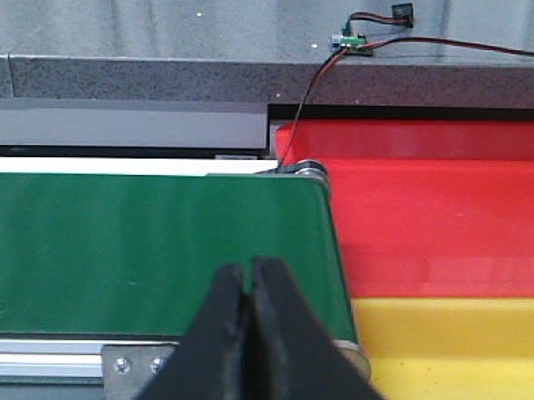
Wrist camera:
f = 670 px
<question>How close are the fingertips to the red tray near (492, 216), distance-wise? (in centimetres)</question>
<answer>44.5 centimetres</answer>
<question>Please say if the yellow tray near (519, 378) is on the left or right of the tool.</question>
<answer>right</answer>
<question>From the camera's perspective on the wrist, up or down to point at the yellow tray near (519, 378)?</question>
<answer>down</answer>
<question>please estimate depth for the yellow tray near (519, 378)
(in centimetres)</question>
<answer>35.7 centimetres</answer>
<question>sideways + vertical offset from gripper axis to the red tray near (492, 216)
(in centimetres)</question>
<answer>18.6 centimetres right, 17.1 centimetres down</answer>
